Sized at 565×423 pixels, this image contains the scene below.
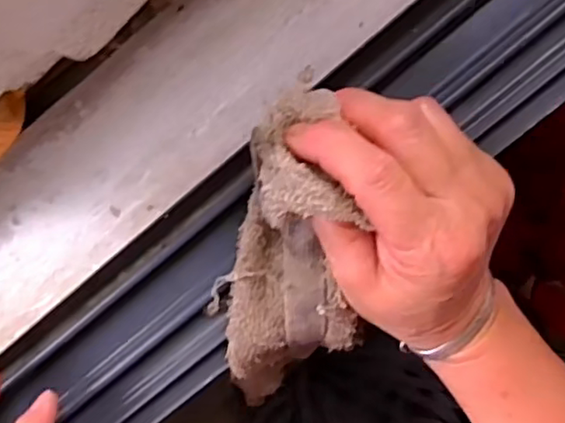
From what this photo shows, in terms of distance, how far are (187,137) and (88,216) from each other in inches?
2.81

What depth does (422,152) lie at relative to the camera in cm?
23.9

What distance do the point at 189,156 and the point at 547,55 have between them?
18.5 cm

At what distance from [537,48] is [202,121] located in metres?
0.170

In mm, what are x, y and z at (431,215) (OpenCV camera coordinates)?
(56, 2, 231)

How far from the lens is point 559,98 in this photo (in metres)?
0.283

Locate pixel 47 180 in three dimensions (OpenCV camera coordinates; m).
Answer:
(-0.131, -0.017, 0.352)

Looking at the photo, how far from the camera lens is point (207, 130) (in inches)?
13.22

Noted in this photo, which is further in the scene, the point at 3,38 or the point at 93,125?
the point at 93,125

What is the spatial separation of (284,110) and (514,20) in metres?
0.128

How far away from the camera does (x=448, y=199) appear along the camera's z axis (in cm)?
23.8

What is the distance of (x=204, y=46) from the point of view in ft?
1.106

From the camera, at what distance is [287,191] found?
0.242 meters

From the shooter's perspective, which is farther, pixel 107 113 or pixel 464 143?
pixel 107 113

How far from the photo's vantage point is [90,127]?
0.348 meters

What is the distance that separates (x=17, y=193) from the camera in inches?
13.94

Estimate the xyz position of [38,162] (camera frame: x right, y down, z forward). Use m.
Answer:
(-0.137, -0.027, 0.353)

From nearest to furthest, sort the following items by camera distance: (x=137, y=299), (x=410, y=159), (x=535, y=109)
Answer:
(x=410, y=159), (x=535, y=109), (x=137, y=299)

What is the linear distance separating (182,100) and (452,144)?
0.155 metres

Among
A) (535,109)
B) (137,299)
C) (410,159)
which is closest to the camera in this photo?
(410,159)

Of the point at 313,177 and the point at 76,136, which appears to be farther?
the point at 76,136

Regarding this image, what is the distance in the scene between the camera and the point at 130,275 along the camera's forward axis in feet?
1.052

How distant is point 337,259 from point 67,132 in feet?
0.587
